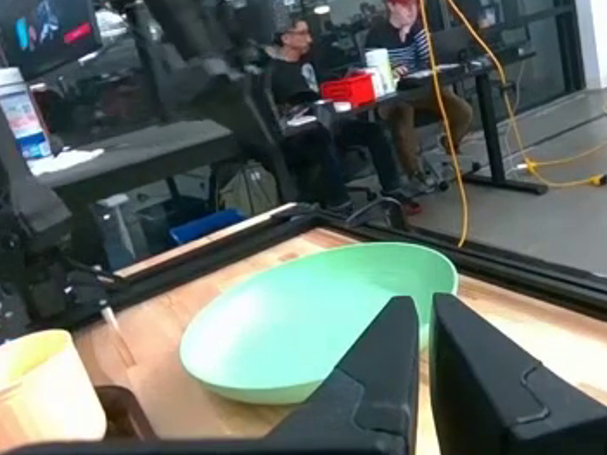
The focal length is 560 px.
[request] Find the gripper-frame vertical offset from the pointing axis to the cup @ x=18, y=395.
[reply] Down 7.5 in.
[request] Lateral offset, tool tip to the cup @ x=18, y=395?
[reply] Left 9.7 in.
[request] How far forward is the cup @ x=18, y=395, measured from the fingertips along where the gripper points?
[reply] 8.4 in.
